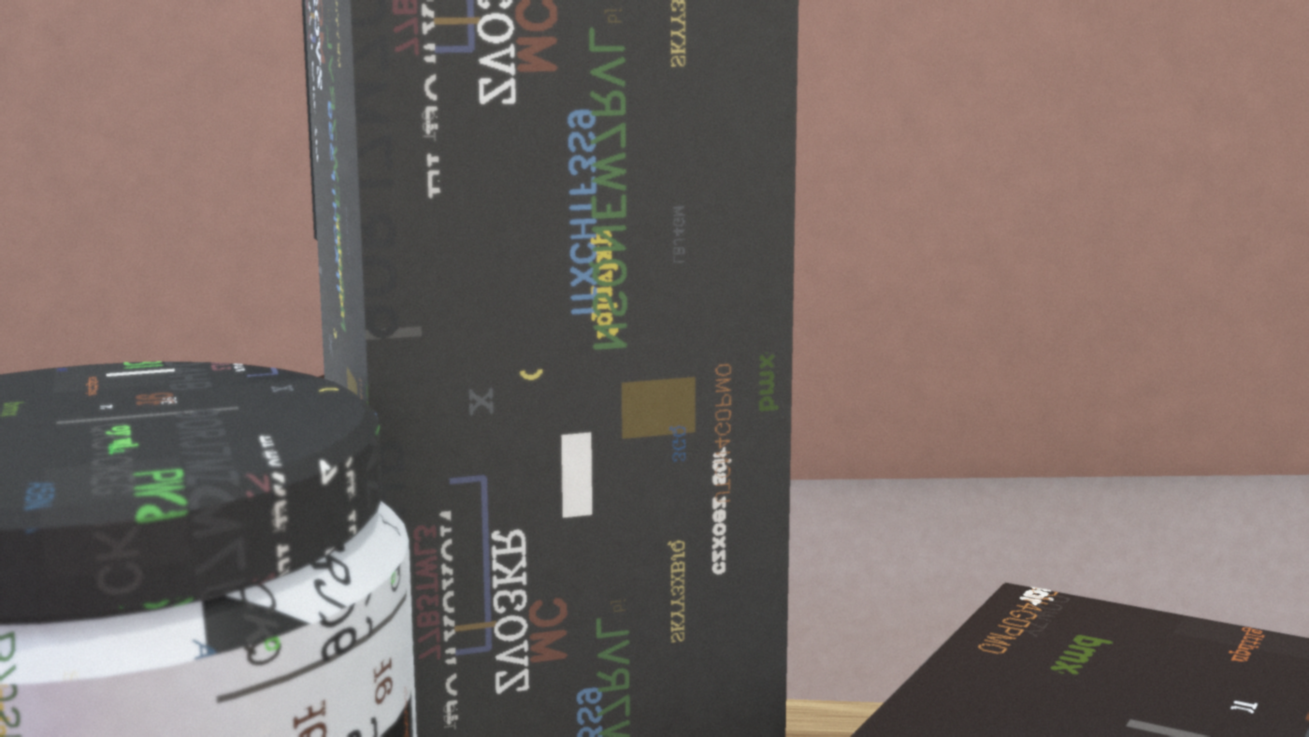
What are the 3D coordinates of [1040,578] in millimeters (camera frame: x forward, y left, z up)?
(2327, -557, -303)

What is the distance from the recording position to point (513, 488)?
0.267m

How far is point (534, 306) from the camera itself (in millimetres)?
261

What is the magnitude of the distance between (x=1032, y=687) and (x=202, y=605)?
0.149 metres

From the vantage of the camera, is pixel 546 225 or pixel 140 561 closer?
pixel 140 561

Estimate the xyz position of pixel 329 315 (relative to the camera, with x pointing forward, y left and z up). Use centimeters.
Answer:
(30.2, 6.1, 1.0)

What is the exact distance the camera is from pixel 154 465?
0.684ft

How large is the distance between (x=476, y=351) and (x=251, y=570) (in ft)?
0.219

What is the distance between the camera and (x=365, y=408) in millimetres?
237

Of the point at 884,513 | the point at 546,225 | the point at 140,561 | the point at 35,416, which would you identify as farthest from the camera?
the point at 884,513

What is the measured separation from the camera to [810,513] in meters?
2.617

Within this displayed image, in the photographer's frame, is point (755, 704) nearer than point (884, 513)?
Yes

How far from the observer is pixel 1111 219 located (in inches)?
106.25

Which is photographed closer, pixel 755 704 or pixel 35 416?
pixel 35 416

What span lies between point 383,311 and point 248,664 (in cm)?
7.0

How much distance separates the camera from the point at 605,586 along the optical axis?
0.907ft

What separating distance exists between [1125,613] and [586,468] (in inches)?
4.60

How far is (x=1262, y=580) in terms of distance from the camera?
2.317 m

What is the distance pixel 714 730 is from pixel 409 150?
0.117m

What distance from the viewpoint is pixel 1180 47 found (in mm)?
2635

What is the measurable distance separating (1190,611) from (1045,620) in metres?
2.024

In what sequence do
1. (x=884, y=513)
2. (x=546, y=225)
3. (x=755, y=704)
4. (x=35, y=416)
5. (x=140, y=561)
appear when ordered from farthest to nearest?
(x=884, y=513) > (x=755, y=704) > (x=546, y=225) > (x=35, y=416) > (x=140, y=561)

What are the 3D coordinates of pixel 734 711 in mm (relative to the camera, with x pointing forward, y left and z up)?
(290, -14, -62)
